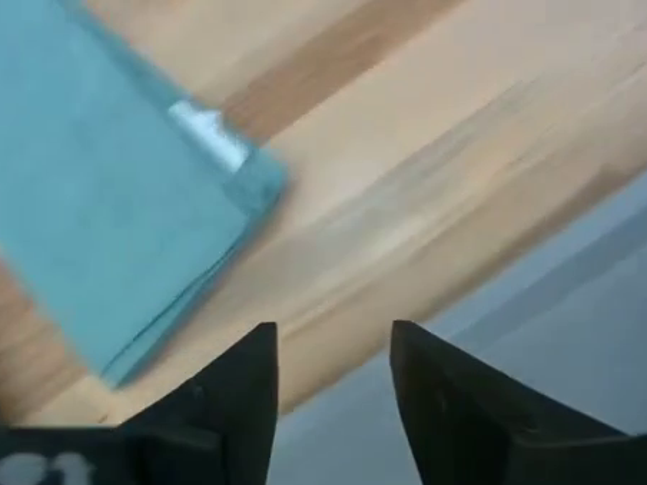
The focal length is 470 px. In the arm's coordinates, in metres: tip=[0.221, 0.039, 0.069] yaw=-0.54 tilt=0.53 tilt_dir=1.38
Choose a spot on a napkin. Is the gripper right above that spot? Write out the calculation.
Napkin: at (70, 186)
Going straight down, the gripper lands at: (362, 337)
Offset right in the picture ≈ -0.137 m
Offset up in the picture ≈ 0.072 m
Picture right, in the arm's axes = (cos(yaw), sin(yaw)) = (cos(-0.54), sin(-0.54)) = (0.858, -0.514)
Picture up, in the arm's axes = (-sin(yaw), cos(yaw)) = (0.514, 0.858)
Move = offset right × picture right + offset up × picture up = -0.137 × (0.858, -0.514) + 0.072 × (0.514, 0.858) = (-0.081, 0.132) m
Goal = tip + move = (0.221, 0.039) + (-0.081, 0.132) = (0.140, 0.171) m
Length of the move = √((-0.081)² + 0.132²) = 0.155 m
Lined up (within 0.02 m)? 0.155 ≥ 0.02, so no
